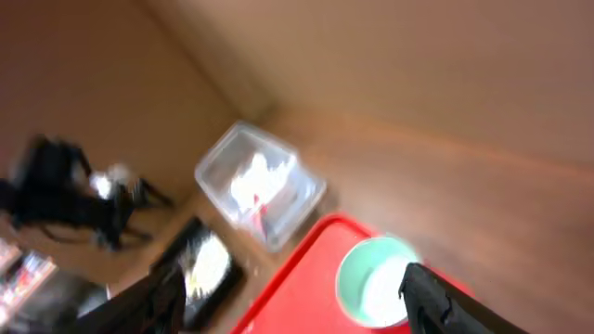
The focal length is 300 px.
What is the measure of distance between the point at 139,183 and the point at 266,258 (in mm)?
278

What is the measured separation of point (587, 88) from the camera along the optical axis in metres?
0.305

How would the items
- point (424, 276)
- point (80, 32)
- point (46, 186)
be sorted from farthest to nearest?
point (80, 32) > point (46, 186) > point (424, 276)

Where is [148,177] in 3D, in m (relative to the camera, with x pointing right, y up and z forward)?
(-0.444, -0.035, 0.911)

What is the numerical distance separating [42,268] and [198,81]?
4.382 ft

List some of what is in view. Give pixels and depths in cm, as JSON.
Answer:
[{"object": "pale green bowl", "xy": [376, 279], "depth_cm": 44.8}]

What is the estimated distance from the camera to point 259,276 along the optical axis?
1.930 feet

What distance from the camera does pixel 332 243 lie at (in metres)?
0.535

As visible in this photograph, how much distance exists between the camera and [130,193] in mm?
493

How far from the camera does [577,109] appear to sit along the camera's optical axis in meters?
0.328

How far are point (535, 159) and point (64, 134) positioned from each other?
1015 millimetres

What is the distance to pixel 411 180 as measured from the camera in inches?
20.53

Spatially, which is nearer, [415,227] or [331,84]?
[415,227]

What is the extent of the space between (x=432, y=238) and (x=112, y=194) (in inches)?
19.77

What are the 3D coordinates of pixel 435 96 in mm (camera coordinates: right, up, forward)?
(220, 108, 465)

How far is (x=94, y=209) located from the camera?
0.462 metres

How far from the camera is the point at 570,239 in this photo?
349 millimetres

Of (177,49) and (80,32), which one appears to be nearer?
(80,32)
